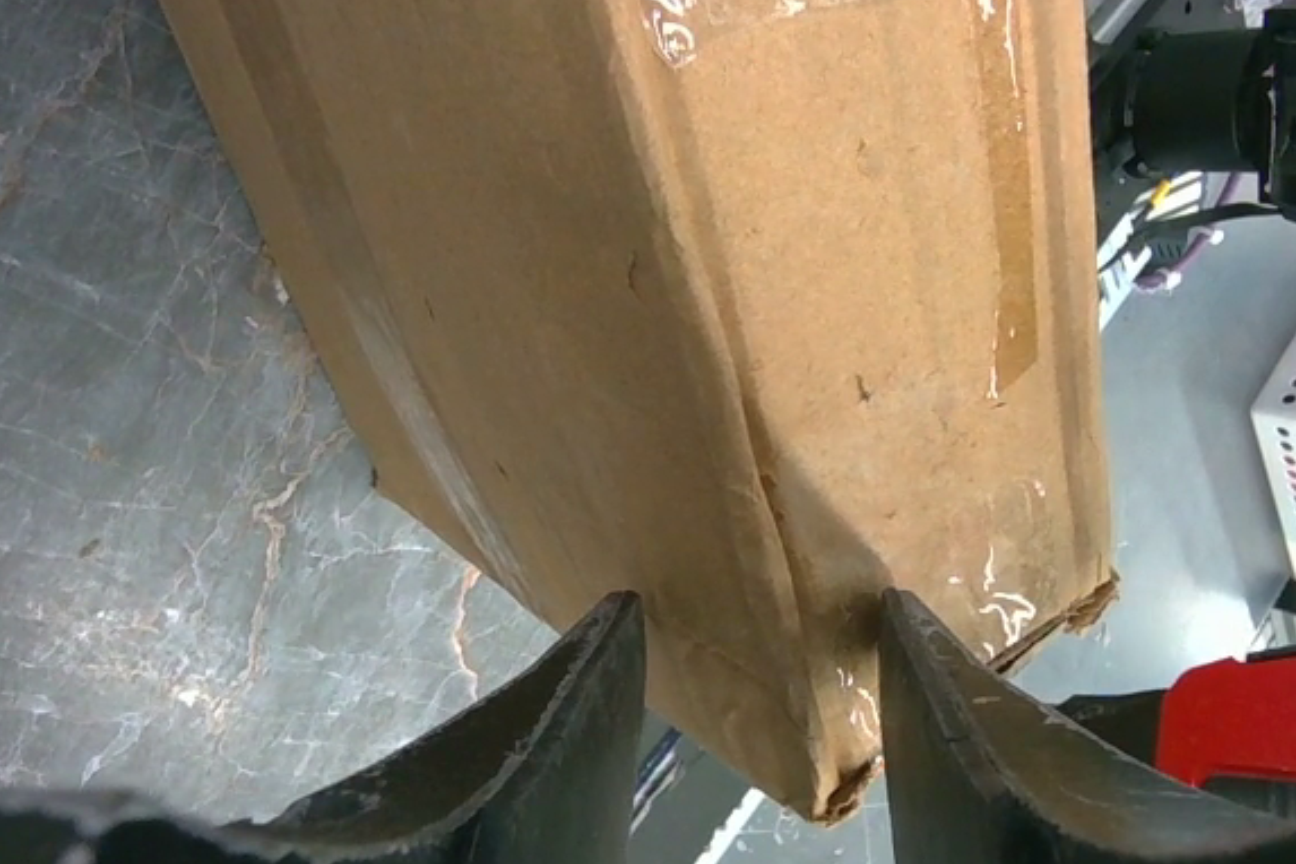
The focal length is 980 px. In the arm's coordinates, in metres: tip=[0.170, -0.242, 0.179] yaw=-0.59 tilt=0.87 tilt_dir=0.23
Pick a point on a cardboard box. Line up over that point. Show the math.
Cardboard box: at (670, 184)
Spot straight below the gripper: (756, 604)
Offset right in the picture ≈ -0.023 m
Offset up in the picture ≈ 0.062 m
Picture right, in the arm's axes = (cos(yaw), sin(yaw)) = (cos(-0.59), sin(-0.59)) = (0.831, -0.556)
Picture up, in the arm's axes = (-sin(yaw), cos(yaw)) = (0.556, 0.831)
Move = offset right × picture right + offset up × picture up = -0.023 × (0.831, -0.556) + 0.062 × (0.556, 0.831) = (0.015, 0.064) m
Goal = tip + move = (0.170, -0.242) + (0.015, 0.064) = (0.185, -0.178) m
Distance to move = √(0.015² + 0.064²) = 0.066 m
Lined up to begin with (within 0.02 m)? 0.066 ≥ 0.02, so no
